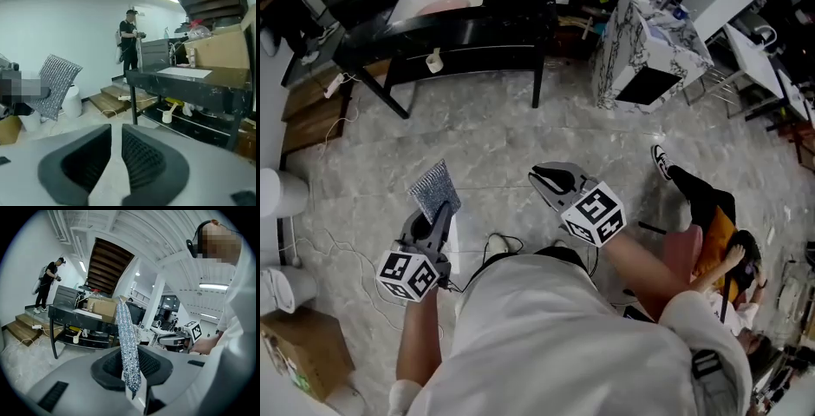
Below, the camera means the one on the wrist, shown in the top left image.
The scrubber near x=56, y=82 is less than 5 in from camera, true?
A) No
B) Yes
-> A
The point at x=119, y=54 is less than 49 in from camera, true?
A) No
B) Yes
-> A
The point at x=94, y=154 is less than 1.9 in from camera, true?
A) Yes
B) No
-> B
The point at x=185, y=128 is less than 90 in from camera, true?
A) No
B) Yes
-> B
